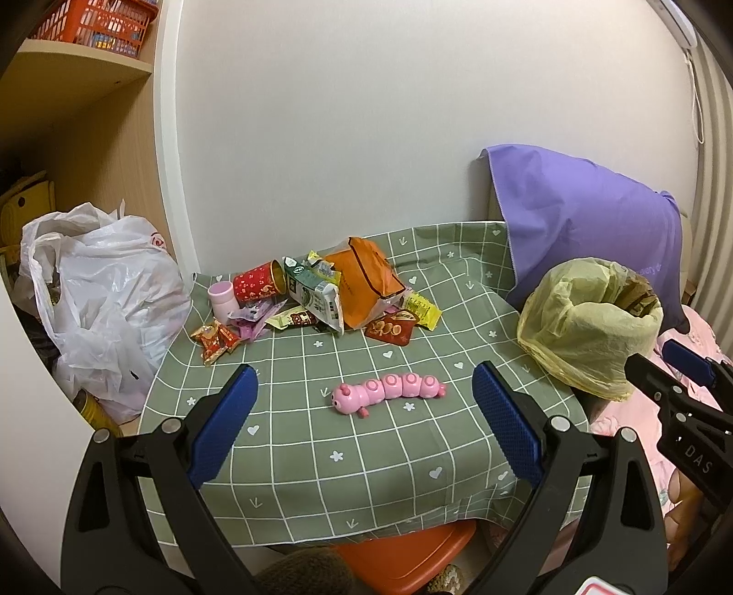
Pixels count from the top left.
If the image's left-right axis were kept as is, which side of the red paper cup @ 257,286 would the pink caterpillar toy be on: right or left?
Right
If this photo were printed on thin paper and viewed through the back against a light, would the pink caterpillar toy appear to the left or right of the red paper cup @ 257,286?
Left
Reading the photo right to left like a line of Arabic text, do you come to the yellow bag @ 591,321 after or before the photo's centre?
Before
